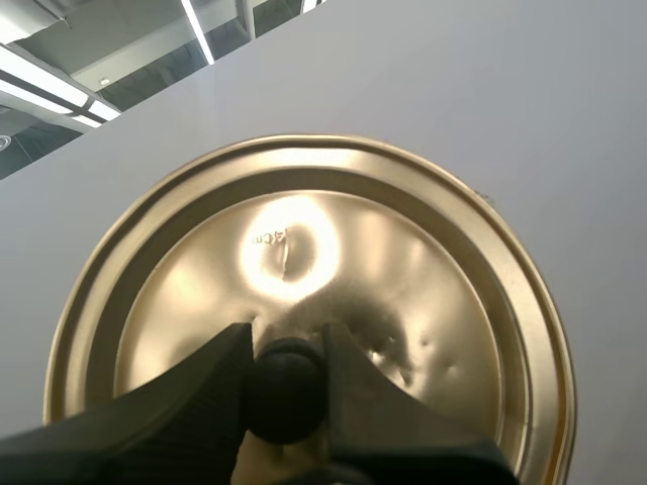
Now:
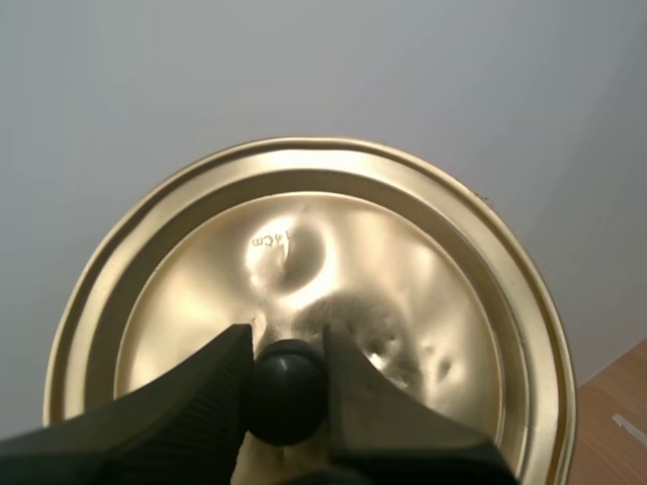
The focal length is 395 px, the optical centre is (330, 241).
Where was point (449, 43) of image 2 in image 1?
[535, 183]
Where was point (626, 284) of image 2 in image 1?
out of view
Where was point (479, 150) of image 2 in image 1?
[573, 280]
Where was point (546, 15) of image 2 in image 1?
[633, 153]
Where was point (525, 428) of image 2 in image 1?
moved
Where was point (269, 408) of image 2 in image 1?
moved
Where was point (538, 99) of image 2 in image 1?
[634, 230]
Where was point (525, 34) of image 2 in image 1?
[612, 171]
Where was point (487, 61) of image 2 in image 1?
[575, 196]
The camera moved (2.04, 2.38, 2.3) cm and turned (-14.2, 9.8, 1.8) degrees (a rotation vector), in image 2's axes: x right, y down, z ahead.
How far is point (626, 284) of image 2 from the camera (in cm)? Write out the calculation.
Match in image 1: out of view, so can't triangulate
Estimated depth ≈ 55.6 cm
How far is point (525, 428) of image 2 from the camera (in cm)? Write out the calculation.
Match in image 1: it moved, so can't triangulate
Estimated depth ≈ 12.2 cm
